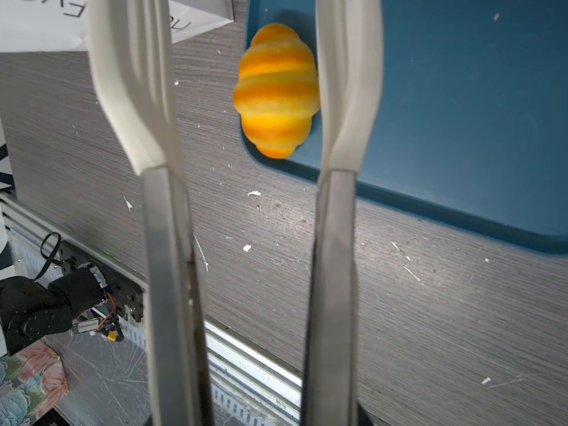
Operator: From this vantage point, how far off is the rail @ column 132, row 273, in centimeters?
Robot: 44.7 cm
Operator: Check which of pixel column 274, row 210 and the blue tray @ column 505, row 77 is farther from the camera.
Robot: pixel column 274, row 210
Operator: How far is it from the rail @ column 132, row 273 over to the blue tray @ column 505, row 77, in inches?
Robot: 18.5 in
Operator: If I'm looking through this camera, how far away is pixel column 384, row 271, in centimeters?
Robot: 27.4 cm
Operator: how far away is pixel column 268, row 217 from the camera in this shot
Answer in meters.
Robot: 0.310 m
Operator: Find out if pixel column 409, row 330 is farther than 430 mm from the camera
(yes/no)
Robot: no
